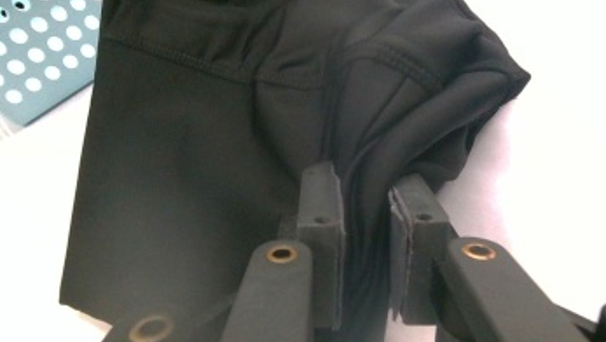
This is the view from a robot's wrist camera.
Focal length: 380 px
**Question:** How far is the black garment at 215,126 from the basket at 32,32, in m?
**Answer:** 0.199 m

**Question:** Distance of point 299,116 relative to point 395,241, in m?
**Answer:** 0.074 m

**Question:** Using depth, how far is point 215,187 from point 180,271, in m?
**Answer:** 0.037 m

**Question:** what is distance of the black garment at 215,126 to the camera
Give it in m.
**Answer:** 0.166 m

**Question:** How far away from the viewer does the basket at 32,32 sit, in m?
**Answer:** 0.271 m

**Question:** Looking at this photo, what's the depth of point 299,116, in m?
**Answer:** 0.147 m

